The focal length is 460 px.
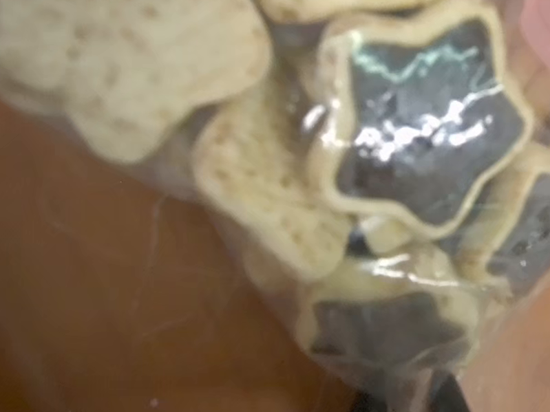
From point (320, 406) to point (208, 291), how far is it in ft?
0.10

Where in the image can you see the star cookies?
(428, 123)

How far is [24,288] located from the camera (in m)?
0.09

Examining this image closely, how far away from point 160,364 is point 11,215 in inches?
1.32

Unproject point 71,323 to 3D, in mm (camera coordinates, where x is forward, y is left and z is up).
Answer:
(93, 31, -17)

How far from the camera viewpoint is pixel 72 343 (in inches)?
3.69

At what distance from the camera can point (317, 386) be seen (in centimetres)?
10.1

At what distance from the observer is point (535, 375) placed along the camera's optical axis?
0.365 feet

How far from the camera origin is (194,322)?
0.10 meters

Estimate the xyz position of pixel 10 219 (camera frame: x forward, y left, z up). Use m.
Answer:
(0.091, 0.040, -0.001)

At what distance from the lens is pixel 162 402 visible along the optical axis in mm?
97

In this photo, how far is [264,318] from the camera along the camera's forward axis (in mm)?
99

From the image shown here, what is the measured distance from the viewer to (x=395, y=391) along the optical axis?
0.261 ft
